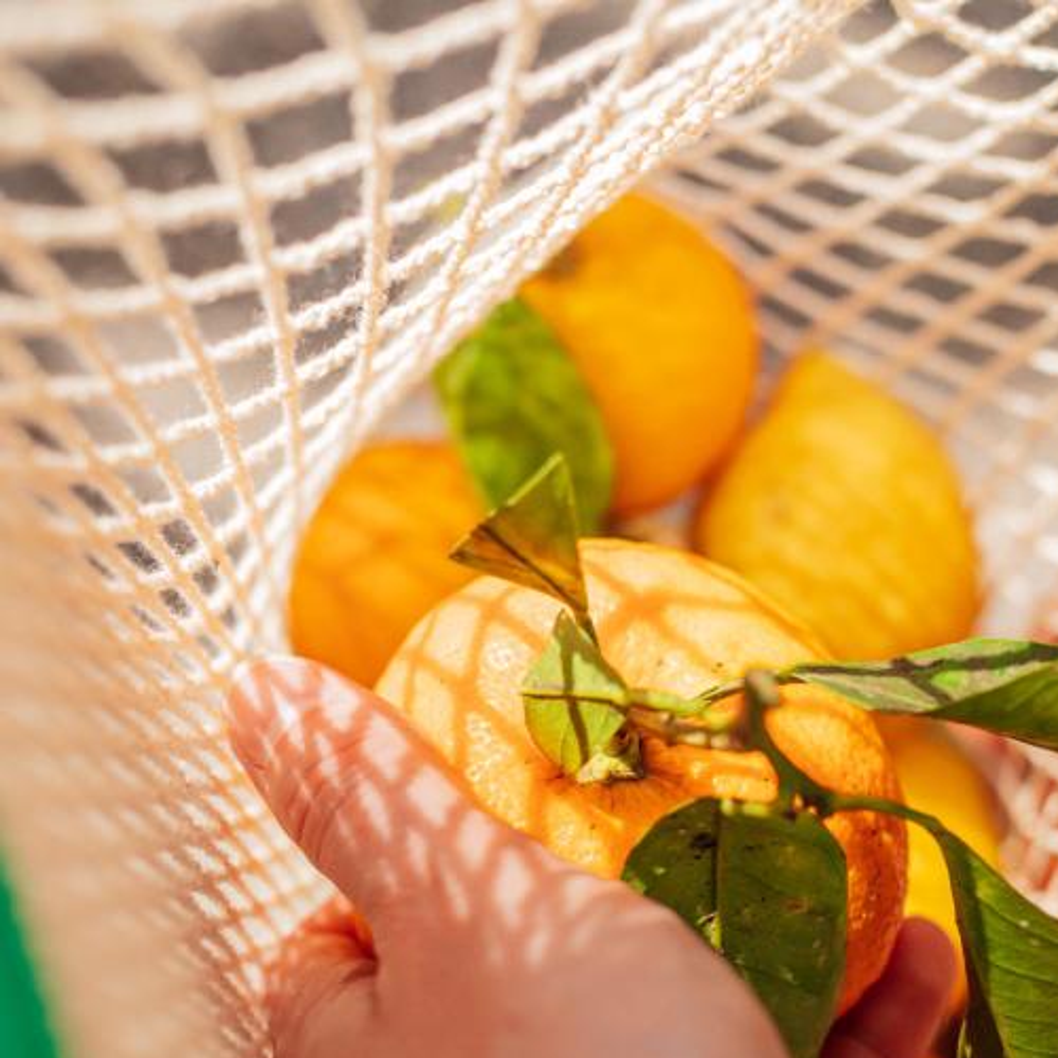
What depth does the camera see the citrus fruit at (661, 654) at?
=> 35 cm
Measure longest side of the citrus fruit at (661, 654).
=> 8 cm
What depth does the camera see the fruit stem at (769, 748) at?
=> 32 cm
